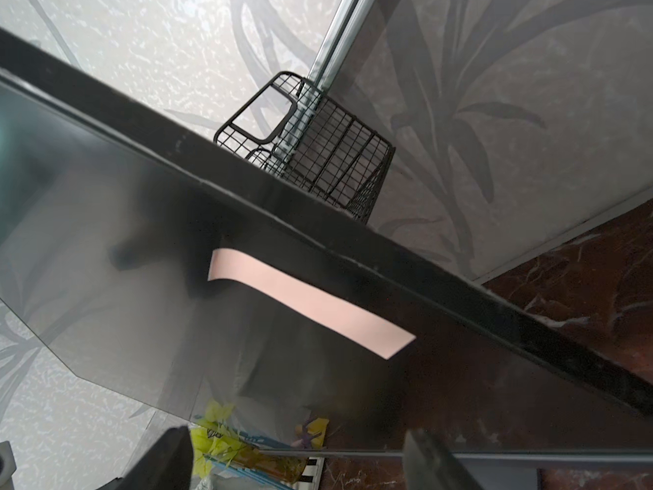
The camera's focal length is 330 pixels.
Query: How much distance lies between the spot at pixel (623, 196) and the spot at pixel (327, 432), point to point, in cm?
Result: 45.1
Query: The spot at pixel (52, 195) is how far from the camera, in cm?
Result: 11.1
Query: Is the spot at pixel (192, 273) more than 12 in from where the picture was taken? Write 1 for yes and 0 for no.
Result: 0
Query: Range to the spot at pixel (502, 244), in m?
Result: 0.555
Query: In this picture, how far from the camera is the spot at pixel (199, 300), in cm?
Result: 14.8
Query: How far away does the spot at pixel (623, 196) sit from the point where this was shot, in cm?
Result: 45.3
